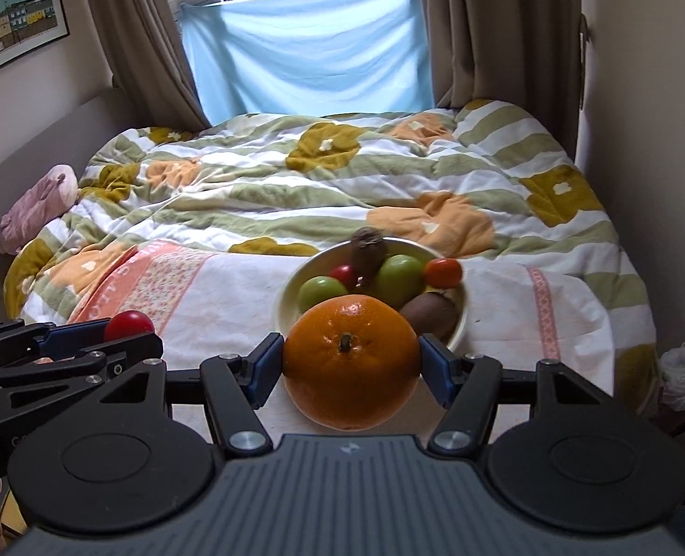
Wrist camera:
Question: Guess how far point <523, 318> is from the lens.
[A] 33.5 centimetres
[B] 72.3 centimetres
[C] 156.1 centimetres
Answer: [A]

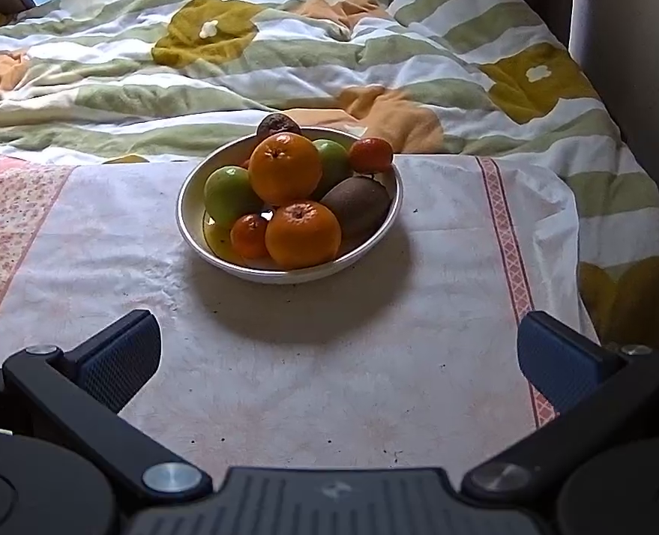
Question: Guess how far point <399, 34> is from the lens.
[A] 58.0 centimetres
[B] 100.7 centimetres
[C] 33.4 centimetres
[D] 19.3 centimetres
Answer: [B]

